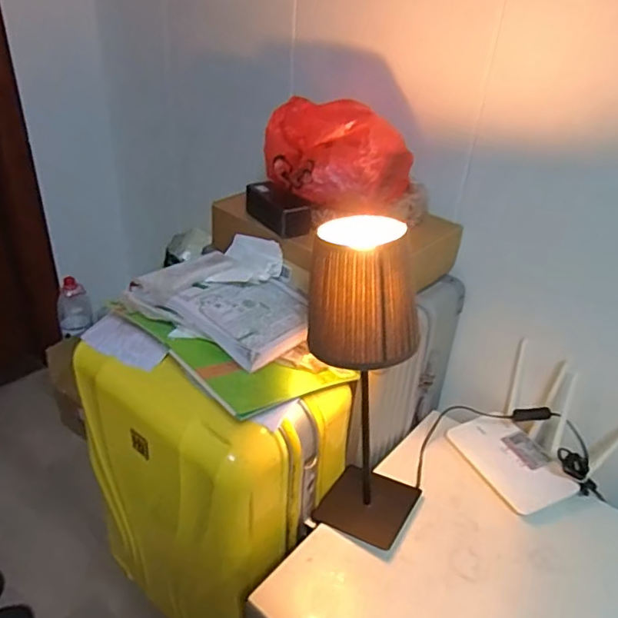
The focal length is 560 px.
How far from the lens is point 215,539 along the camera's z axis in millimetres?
780

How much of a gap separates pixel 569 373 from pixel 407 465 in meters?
0.304

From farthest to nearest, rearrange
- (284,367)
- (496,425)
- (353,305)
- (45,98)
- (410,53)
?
(45,98) > (496,425) > (410,53) > (284,367) > (353,305)

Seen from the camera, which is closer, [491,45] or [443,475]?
[491,45]

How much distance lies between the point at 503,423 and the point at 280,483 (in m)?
0.475

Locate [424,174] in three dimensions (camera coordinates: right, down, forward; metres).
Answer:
(0.200, -0.232, 0.968)

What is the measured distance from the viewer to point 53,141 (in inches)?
58.47

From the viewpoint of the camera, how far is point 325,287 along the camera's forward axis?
2.154 ft

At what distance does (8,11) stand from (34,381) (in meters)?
0.940

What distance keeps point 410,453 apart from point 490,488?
0.141m

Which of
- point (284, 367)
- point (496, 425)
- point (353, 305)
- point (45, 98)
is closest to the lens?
point (353, 305)

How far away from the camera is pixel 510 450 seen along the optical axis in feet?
3.199

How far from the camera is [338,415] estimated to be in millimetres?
846

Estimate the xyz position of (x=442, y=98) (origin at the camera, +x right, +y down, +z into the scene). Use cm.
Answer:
(21.6, -34.0, 90.3)

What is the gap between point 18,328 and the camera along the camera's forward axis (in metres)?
1.733

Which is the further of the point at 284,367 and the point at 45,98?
the point at 45,98

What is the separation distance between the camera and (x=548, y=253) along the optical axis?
0.927 meters

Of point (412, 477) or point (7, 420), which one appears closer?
point (412, 477)

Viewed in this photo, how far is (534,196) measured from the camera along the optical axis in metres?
0.909

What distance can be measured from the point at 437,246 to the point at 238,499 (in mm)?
502

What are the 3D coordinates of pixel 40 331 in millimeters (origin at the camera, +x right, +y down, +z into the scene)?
(-830, 70, 1727)

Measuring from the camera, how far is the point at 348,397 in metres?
0.856

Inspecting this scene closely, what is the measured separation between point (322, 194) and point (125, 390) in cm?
42.0
